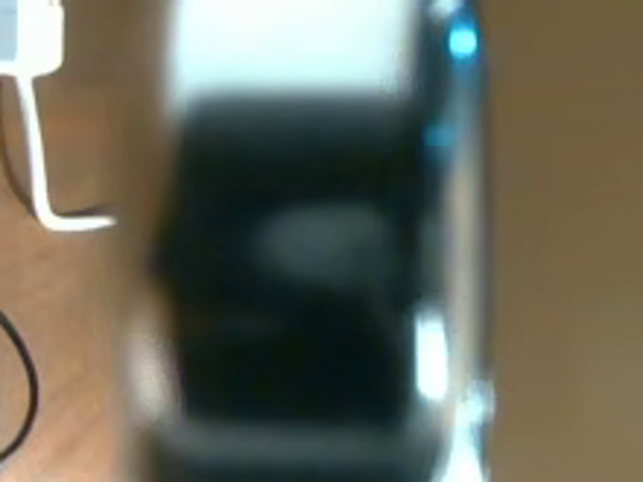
* **how much farther pixel x=577, y=10 is than pixel x=21, y=363:** 25.5cm
* **pixel x=533, y=170 to pixel x=524, y=425 straight line:** 23.9cm
* **pixel x=533, y=170 depth (from camera):** 85.0cm
* **pixel x=86, y=97 behind pixel x=7, y=436 (depth):** 8.8cm
* **sensor-to-pixel x=524, y=425 distance:** 88.8cm
* **pixel x=559, y=319 depth from viewpoint:** 86.7cm
